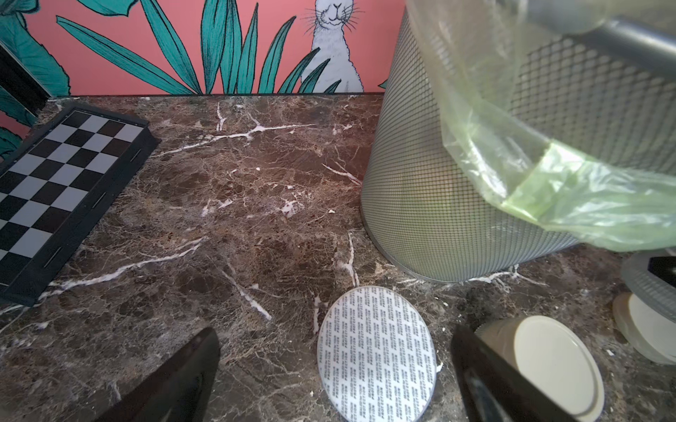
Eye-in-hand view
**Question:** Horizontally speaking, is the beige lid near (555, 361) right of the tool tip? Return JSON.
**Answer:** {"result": true}

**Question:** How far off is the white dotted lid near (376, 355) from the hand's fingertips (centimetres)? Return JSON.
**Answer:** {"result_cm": 8.7}

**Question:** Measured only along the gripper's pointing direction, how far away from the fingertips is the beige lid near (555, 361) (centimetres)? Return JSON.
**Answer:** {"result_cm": 6.9}

